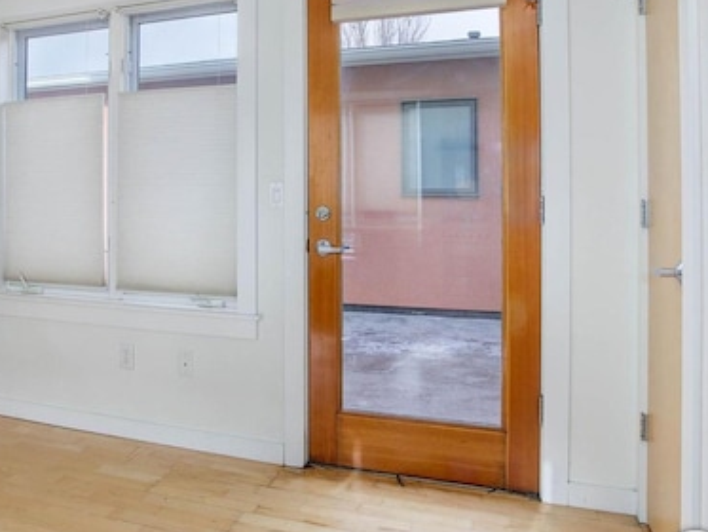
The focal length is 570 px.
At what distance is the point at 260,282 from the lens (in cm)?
251

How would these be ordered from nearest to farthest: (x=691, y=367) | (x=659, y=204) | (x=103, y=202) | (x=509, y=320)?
(x=691, y=367) < (x=659, y=204) < (x=509, y=320) < (x=103, y=202)

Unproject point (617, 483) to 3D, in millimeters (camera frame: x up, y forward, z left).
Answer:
(-764, 2238, -922)

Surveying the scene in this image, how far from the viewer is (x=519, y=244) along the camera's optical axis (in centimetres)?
226

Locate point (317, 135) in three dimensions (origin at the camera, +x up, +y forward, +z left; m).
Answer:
(0.55, 2.40, 0.16)

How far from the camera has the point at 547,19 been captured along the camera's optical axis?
7.02 feet

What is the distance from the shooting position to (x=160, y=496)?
2190 mm

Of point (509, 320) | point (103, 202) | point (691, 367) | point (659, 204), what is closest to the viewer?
point (691, 367)

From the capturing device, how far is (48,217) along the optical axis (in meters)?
2.84

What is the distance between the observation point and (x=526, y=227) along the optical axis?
2246 mm

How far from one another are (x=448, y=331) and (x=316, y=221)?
70cm

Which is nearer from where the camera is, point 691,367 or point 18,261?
point 691,367

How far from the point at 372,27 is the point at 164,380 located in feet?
6.06

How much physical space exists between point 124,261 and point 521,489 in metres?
1.99

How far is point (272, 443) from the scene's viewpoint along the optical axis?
253 centimetres

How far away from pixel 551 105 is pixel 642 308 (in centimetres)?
78

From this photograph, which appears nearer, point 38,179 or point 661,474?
point 661,474

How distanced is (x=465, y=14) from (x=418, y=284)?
1.08 meters

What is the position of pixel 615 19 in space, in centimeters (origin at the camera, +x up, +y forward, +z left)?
(88, 209, -92)

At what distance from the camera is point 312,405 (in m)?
2.50

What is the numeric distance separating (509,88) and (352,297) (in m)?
1.03

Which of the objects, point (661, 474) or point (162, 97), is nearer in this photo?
point (661, 474)

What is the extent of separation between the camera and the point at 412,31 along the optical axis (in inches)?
90.2
